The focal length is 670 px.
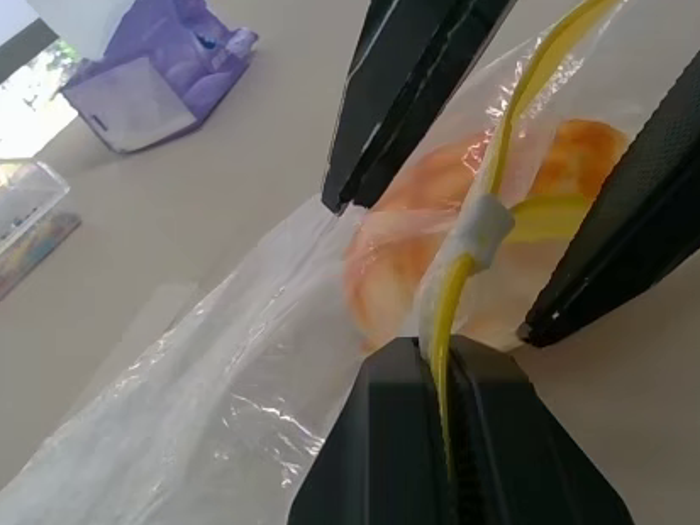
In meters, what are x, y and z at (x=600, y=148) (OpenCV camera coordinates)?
(0.058, -0.026, 0.155)

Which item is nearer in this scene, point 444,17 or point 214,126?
point 444,17

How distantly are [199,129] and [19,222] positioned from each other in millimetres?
131

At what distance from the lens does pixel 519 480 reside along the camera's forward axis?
64 millimetres

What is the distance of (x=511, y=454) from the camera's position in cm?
6.7

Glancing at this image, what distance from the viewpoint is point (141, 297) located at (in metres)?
0.32

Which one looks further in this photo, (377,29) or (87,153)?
(87,153)

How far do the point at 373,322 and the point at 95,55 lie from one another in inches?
14.46

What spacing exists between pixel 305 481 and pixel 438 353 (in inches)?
1.18

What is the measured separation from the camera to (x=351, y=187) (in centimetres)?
9.9

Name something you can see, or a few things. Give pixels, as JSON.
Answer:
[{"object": "orange snack", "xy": [409, 226]}, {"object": "clear plastic bag", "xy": [188, 444]}]

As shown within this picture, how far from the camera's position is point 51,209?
0.43m

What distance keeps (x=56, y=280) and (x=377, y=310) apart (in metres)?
0.29

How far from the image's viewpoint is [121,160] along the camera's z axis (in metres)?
0.49

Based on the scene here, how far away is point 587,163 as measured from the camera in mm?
152

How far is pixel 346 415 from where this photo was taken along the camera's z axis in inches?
2.96

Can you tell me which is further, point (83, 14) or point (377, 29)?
point (83, 14)

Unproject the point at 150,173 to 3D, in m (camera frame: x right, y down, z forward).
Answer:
(-0.130, -0.057, 0.443)
